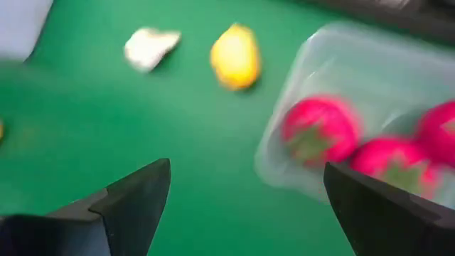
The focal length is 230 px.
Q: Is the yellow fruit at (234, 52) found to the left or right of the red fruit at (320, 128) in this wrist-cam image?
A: left
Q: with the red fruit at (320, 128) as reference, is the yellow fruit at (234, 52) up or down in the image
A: up
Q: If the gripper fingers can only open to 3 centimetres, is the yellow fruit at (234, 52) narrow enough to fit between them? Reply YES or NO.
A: NO
